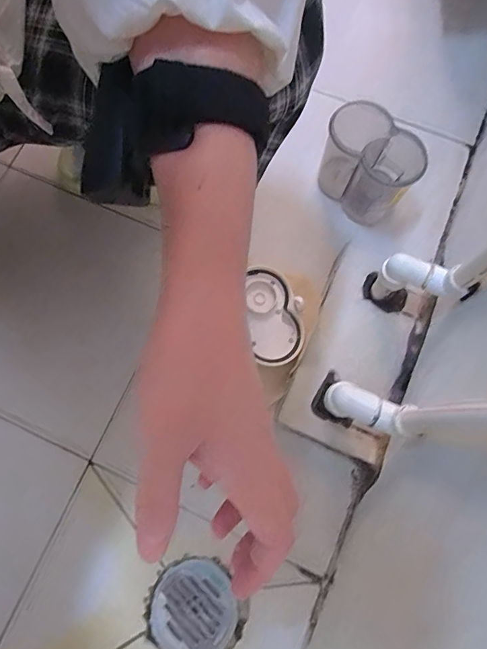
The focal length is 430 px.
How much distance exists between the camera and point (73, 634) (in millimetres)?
485

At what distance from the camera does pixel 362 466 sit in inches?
20.47

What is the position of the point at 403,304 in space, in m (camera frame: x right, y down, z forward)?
(0.196, -0.027, 0.523)

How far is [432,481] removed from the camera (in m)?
0.36

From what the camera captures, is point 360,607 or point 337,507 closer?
point 360,607

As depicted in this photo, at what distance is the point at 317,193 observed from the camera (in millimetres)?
606

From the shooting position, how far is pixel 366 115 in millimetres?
497

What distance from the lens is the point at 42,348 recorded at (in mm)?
541

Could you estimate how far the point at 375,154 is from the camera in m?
0.53

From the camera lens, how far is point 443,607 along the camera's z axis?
30.1 centimetres

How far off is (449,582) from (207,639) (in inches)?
12.38

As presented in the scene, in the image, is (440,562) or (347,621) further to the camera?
(347,621)

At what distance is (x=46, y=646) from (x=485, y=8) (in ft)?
3.56

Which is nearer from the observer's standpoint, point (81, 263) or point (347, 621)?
point (347, 621)

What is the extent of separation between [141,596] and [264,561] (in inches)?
15.46

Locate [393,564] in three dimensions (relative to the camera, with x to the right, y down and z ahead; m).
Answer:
(0.128, 0.202, 0.383)

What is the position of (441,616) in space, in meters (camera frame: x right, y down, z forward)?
(0.130, 0.191, 0.300)

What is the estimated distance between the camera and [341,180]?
539mm

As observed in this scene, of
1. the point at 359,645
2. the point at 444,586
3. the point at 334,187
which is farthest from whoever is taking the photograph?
the point at 334,187

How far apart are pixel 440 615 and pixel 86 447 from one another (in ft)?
1.31

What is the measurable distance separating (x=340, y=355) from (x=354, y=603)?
24.3 cm

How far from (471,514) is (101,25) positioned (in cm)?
35.5

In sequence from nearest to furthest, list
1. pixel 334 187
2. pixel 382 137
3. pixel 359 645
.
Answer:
pixel 359 645 → pixel 382 137 → pixel 334 187
